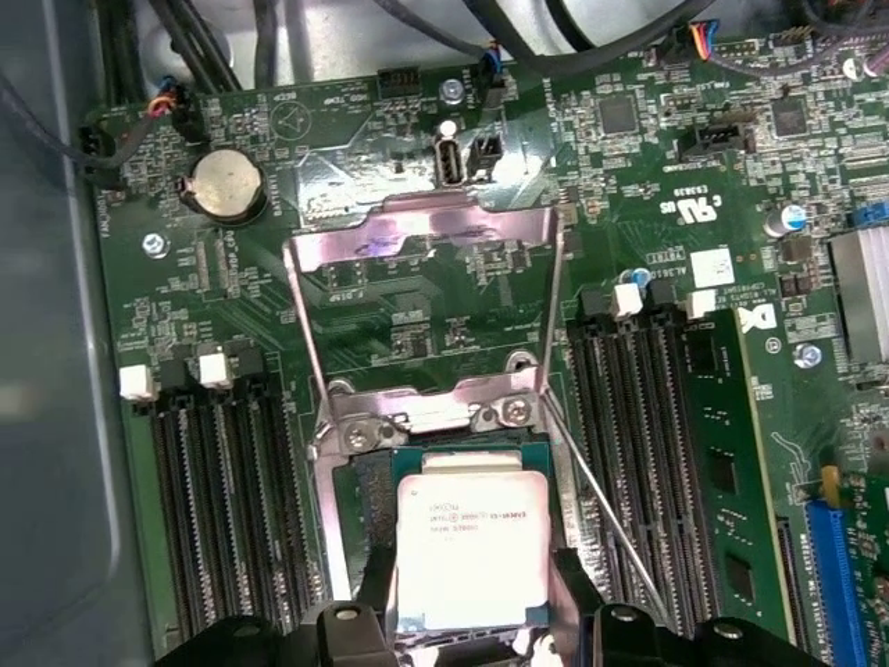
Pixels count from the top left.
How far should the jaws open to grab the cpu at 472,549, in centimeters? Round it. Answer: 4 cm.
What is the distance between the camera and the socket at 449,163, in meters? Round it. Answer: 0.16 m.
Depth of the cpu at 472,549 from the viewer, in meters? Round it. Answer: 0.15 m.
